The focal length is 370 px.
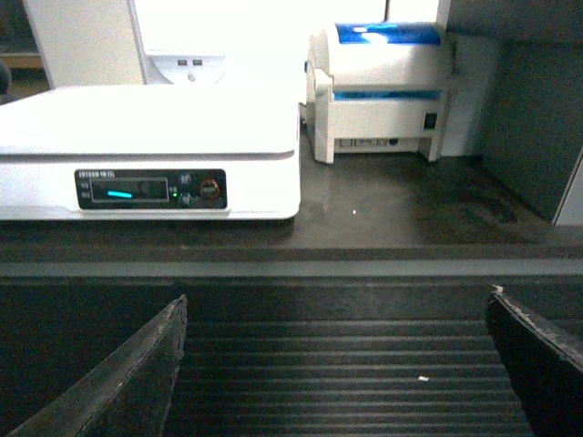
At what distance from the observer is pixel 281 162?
318mm

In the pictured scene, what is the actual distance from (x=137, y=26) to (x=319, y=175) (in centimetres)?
48.6

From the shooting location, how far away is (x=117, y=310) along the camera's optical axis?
0.353 meters

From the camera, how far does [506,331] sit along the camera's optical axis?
0.299ft

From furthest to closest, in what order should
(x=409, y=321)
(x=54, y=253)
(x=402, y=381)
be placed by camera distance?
(x=402, y=381), (x=409, y=321), (x=54, y=253)

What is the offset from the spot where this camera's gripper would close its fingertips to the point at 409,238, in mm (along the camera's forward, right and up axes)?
(240, 95, 11)

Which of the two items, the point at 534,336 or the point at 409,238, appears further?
the point at 409,238

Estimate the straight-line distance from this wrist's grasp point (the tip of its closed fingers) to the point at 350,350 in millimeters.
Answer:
310

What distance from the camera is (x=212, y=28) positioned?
0.549m

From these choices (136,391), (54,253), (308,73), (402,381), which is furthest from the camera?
(308,73)

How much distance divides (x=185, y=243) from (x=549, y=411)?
0.983 ft

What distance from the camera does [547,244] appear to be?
32.9 cm

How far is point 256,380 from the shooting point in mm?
404

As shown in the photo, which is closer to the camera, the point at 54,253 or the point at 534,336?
the point at 534,336

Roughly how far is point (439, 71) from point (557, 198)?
204mm

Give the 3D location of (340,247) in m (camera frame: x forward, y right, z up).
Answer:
(0.330, 0.038, -0.018)

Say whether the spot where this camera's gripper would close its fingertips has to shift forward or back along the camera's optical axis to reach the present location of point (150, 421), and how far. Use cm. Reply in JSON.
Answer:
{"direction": "back", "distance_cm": 1.9}

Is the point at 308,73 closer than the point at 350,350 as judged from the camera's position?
No

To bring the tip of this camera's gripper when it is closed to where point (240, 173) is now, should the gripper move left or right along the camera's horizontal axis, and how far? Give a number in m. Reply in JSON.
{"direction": "left", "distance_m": 0.058}

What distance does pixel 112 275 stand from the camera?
0.339m

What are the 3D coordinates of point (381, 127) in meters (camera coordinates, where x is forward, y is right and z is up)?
(0.479, 0.109, 0.130)

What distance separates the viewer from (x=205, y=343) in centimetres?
37.4

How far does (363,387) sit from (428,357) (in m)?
0.080

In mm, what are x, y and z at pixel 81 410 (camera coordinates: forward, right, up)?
(65, -38, -33)

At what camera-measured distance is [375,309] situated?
363mm

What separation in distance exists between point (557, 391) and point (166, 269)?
313 mm

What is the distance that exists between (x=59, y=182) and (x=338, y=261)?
254mm
